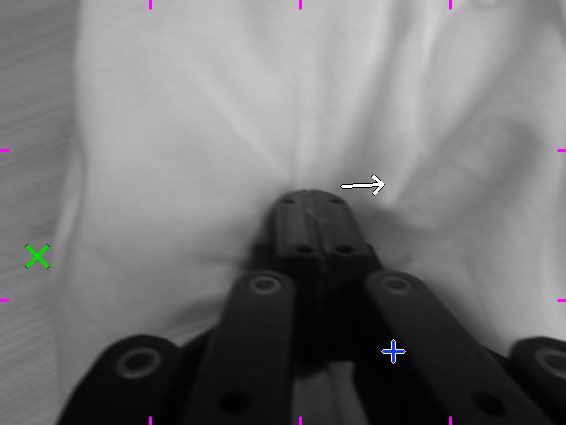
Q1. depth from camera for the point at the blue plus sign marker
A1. Approx. 6.1 cm.

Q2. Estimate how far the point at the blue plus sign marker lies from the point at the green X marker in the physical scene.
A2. Approx. 14.0 cm.

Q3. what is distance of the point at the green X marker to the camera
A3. Approx. 14.4 cm.

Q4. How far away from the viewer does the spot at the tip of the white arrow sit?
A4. Approx. 14.2 cm.

